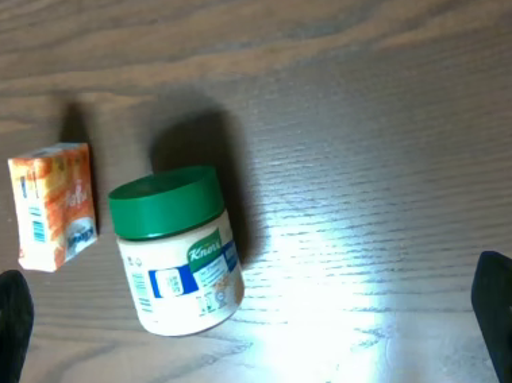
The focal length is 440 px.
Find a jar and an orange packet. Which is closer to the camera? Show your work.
Jar: at (168, 209), depth ≈ 23.1 cm
Orange packet: at (50, 173), depth ≈ 27.5 cm
Depths: 23.1 < 27.5
Closer: jar
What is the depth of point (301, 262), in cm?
28.1
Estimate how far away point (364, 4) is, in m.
0.240
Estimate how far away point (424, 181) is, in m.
0.250
